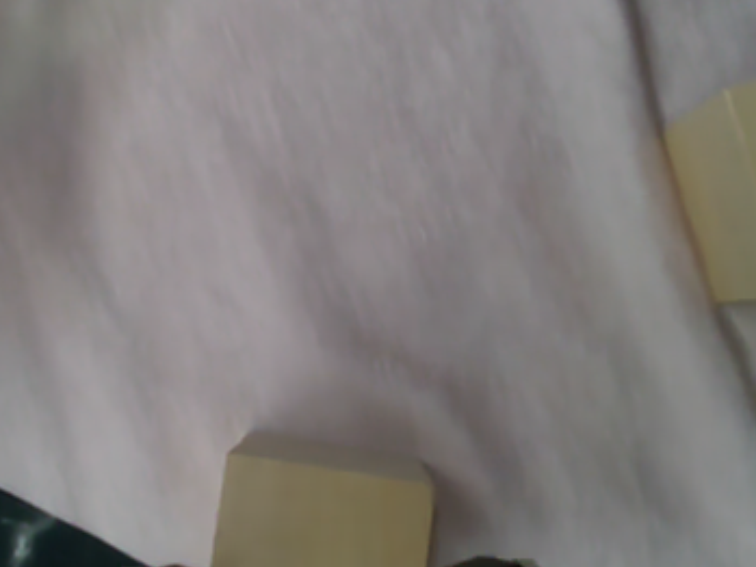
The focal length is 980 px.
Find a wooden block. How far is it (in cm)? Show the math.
Position in the image: (326, 513)
Edges: (219, 512), (426, 543)
Size in the image = sqrt((426 - 219)**2 + (543 - 512)**2) = 209 px
Physical size ~ 5.8 cm
Distance = focal length * physical size / size in the image = 980 * 5.8 / 209 = 27.2 cm
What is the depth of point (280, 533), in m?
0.268
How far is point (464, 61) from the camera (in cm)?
33.0
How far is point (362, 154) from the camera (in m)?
0.330
